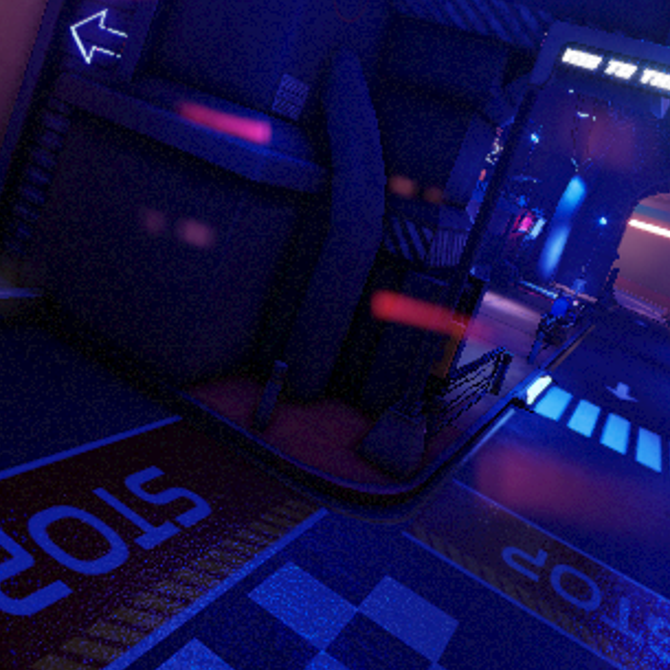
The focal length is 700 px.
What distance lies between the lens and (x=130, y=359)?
11.6 meters

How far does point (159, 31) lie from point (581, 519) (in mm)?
11146

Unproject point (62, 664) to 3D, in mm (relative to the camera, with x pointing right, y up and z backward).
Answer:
(-2178, -2534, -6105)

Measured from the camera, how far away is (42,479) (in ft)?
26.7

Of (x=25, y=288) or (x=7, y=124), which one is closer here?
(x=25, y=288)

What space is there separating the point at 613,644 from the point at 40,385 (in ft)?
26.9

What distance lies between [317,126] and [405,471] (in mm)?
5937

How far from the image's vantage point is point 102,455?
9060 mm

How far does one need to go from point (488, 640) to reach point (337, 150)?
7.38 metres

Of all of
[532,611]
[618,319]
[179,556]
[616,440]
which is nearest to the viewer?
[179,556]

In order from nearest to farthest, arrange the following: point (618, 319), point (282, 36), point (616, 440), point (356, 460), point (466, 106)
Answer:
point (282, 36) → point (356, 460) → point (466, 106) → point (616, 440) → point (618, 319)

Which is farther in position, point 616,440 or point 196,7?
point 616,440

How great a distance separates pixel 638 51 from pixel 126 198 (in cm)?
816

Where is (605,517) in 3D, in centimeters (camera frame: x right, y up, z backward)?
(483, -311, -1361)

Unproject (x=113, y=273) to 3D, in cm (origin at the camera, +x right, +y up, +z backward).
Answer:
(-370, 109, -1160)

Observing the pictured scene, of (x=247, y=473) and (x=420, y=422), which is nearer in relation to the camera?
(x=247, y=473)

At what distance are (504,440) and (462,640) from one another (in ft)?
24.4

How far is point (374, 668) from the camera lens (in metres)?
7.52

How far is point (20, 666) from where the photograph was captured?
5932 mm

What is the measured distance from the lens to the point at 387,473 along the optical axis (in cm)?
1130

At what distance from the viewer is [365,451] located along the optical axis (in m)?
11.5

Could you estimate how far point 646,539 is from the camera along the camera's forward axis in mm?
13384

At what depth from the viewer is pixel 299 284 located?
1256 centimetres
